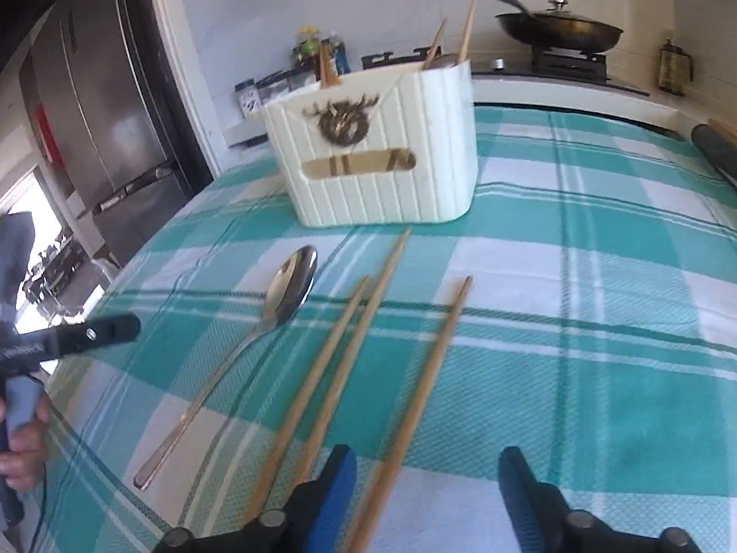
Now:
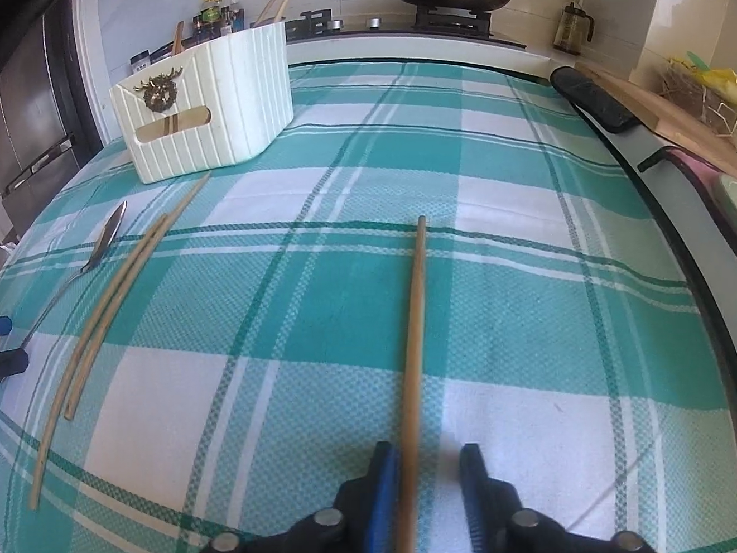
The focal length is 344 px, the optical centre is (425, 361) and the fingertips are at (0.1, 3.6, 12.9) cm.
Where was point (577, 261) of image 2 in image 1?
out of view
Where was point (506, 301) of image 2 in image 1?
out of view
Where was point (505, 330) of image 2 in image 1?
out of view
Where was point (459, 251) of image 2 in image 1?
[717, 368]
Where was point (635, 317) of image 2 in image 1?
out of view
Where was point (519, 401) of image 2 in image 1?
out of view
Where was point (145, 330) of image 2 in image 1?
[416, 445]
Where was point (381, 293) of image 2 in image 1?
[676, 415]
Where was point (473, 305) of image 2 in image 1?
out of view
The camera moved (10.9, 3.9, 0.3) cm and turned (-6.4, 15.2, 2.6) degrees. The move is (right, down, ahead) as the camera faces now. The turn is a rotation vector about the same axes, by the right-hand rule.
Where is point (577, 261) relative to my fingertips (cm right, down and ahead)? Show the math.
Same point in image 1: out of view, so can't triangulate
Estimated depth ≈ 18.9 cm
Right of the camera ≈ 9.3 cm
Down from the camera ≈ -6.1 cm
From the fingertips = (right, down, depth) - fingertips = (9.3, -6.1, 18.9) - (0.1, 3.6, 12.9) = (9.2, -9.7, 6.0) cm
Between the fingers? no
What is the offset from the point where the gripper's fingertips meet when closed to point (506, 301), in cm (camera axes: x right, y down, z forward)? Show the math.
Same point in image 1: out of view, so can't triangulate
Estimated depth ≈ 16.8 cm
Right of the camera ≈ 4.1 cm
Down from the camera ≈ -3.0 cm
From the fingertips = (right, down, depth) - fingertips = (4.1, -3.0, 16.8) - (0.1, 3.6, 12.9) = (4.0, -6.6, 3.9) cm
Between the fingers? no
